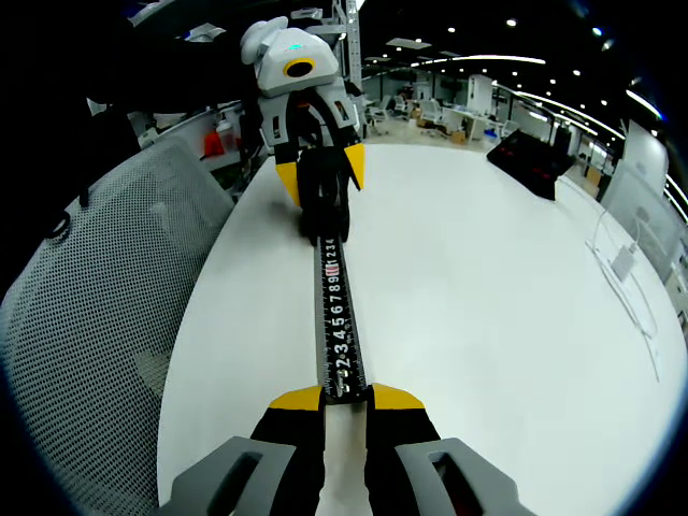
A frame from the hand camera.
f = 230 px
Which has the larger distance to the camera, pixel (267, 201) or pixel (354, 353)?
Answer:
Pixel (267, 201) is further away.
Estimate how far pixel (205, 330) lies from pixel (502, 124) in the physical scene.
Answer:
5.608 meters
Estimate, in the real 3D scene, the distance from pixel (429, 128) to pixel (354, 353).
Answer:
My estimate is 4.784 meters.
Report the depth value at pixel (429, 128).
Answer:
3.573 meters, roughly.
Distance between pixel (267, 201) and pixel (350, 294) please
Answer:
0.219 meters
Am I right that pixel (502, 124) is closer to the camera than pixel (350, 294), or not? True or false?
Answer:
False
